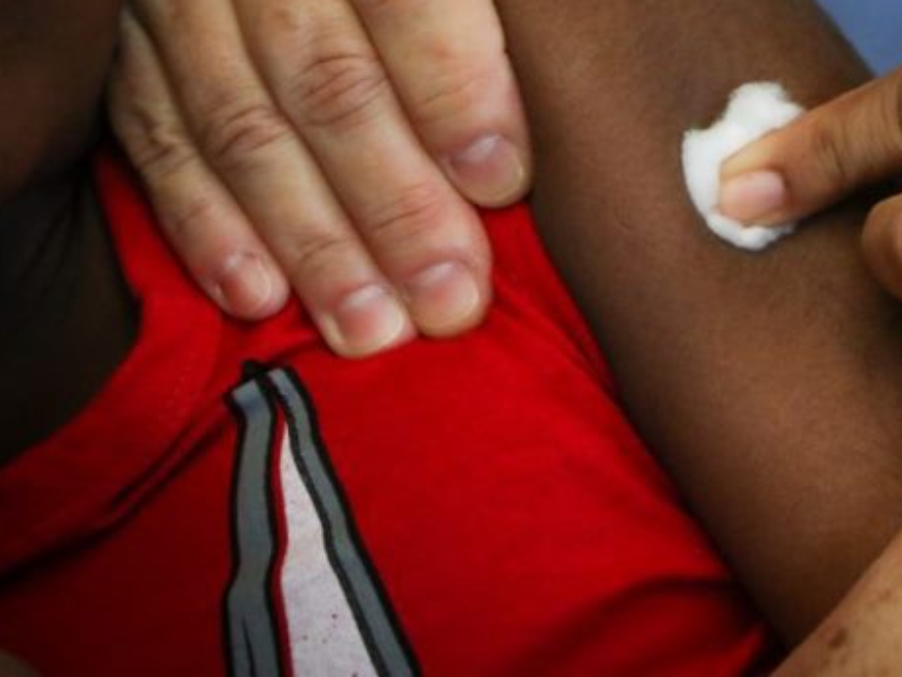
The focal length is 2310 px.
Find the depth of the white cotton ball @ (722, 146). [millimeters] Leave out the unit.

418

What's the distance from my viewpoint to the surface at (195, 287), in millimeters? Leave out the unit.

433

Give an estimate of the distance between the white cotton ball @ (722, 146) and the surface at (232, 360). [millimeters] Leave out the unit.

98

What's the z-distance of the surface at (232, 360) from the camera, in millimeters? Leave out the unit.

424

Where along the depth axis is the surface at (706, 418), counting from the camera, in millimeters? Leave out the unit.

410

What's the distance from my viewpoint to the surface at (130, 477), in millimeters? Leave out the unit.

410

